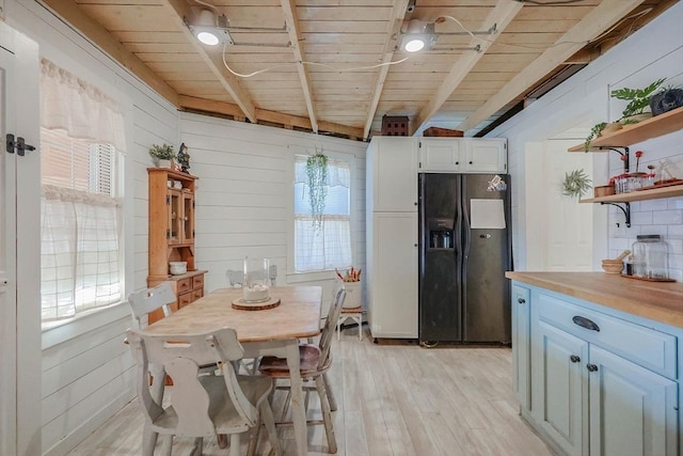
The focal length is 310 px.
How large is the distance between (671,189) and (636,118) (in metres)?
0.47

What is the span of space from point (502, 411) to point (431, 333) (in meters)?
1.20

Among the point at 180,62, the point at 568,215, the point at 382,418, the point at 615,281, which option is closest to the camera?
the point at 615,281

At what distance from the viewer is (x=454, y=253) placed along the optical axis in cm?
337

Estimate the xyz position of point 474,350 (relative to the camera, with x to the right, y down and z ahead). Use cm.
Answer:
(143, 132, 332)

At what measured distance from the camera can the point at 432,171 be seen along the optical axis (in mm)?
3457

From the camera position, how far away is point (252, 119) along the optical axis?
3441 mm

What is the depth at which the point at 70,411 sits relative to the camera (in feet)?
6.14

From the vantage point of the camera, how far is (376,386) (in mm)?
2572

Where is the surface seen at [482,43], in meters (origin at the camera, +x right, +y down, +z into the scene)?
(0.99, -1.29, 2.16)

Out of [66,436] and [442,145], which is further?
[442,145]

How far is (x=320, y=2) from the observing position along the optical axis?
185cm

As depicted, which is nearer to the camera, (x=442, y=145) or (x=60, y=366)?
(x=60, y=366)

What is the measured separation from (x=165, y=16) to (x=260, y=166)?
1.83 meters

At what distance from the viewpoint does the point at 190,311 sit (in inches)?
75.3

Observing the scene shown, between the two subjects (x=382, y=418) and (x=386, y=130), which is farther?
(x=386, y=130)

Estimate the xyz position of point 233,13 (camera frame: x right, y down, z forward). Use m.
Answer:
(-0.68, -1.35, 1.95)

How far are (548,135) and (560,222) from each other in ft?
3.08

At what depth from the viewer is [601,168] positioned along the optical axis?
224cm

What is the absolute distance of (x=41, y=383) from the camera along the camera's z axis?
62.6 inches

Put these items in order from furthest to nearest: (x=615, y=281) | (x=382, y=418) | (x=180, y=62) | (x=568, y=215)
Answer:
(x=568, y=215), (x=180, y=62), (x=382, y=418), (x=615, y=281)

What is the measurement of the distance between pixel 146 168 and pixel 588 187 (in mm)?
4195

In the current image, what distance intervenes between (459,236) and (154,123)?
3.21m
